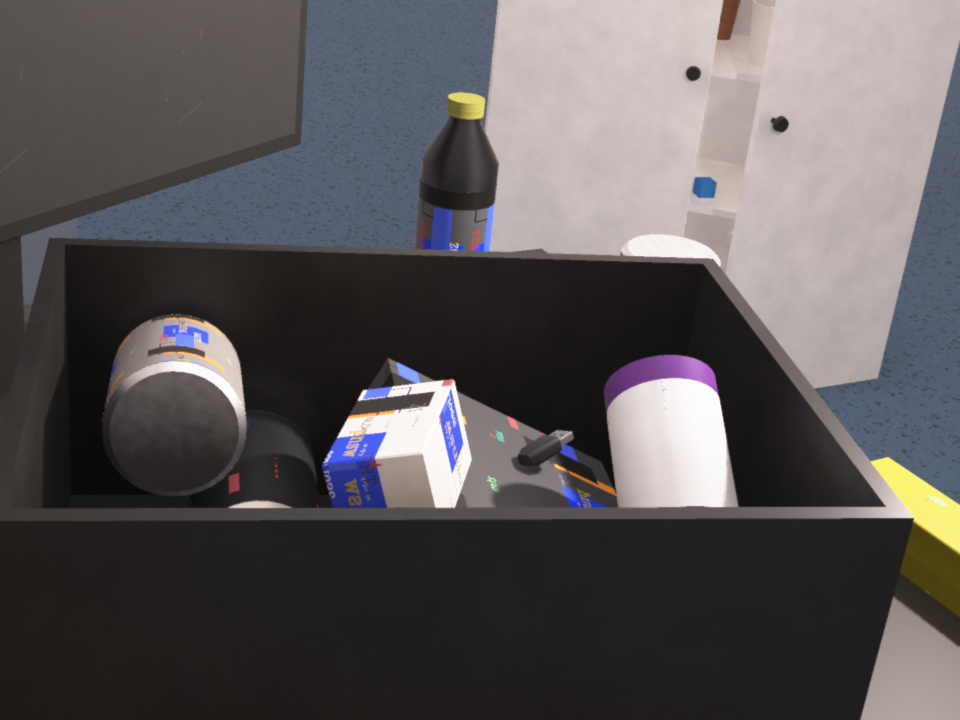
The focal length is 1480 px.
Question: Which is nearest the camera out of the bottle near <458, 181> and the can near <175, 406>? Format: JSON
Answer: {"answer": "can"}

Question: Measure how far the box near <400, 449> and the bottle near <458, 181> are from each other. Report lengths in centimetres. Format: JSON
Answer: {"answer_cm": 55.2}

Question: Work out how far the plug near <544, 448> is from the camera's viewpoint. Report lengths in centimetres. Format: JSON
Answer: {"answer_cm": 81.8}

